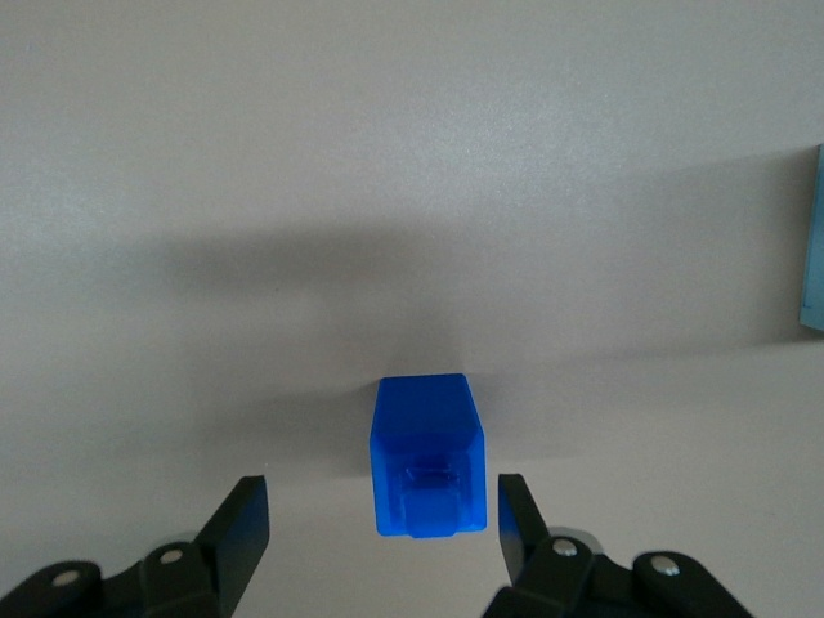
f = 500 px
The physical width of the small bright-blue plastic block located at [428, 431] comes out to 1.7 inches.
From the lens, the small bright-blue plastic block located at [428, 431] is about 7.7 inches away.
